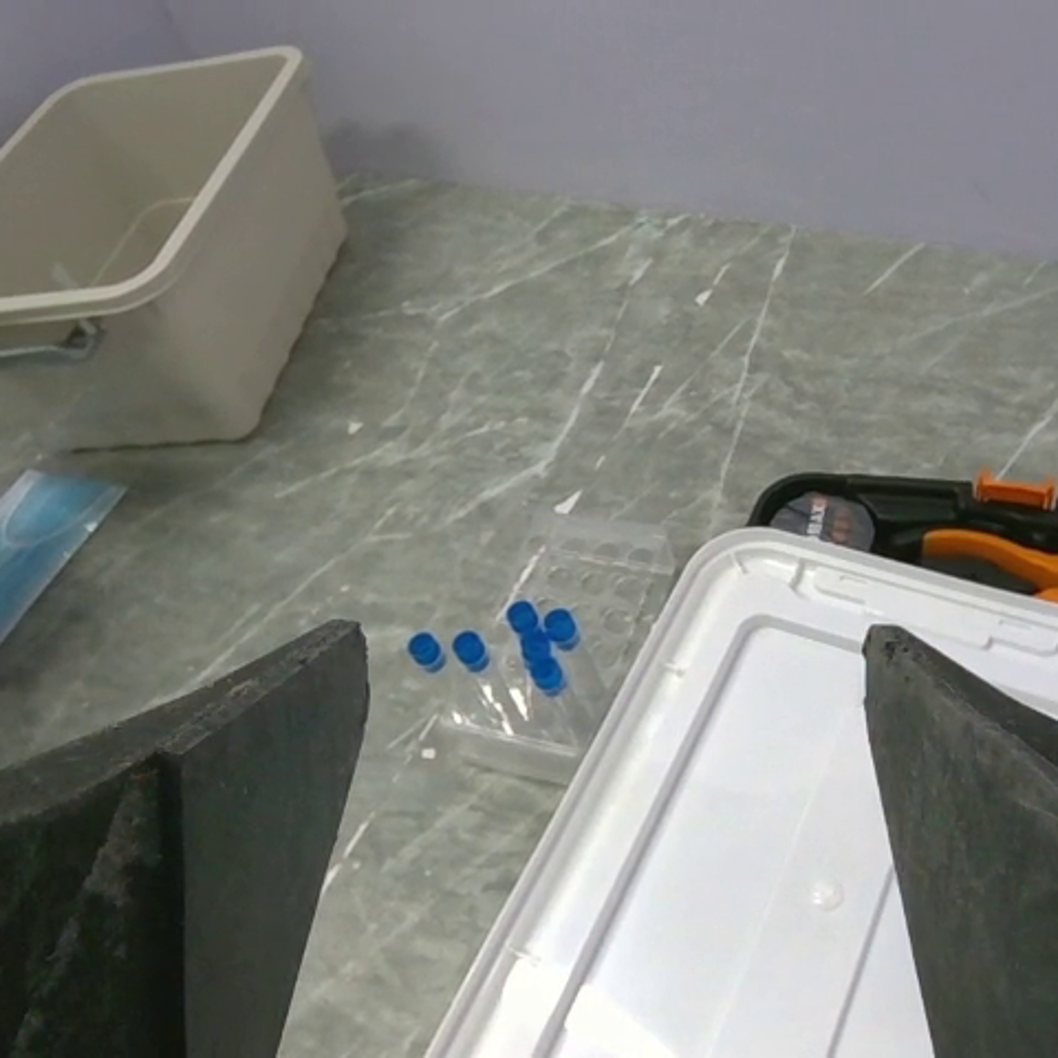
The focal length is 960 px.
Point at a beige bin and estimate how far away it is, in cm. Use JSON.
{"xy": [173, 155], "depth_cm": 75.9}
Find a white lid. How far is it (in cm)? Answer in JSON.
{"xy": [697, 935], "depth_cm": 36.4}
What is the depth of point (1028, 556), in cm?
45.1
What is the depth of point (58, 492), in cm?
65.4
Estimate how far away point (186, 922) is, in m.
0.091
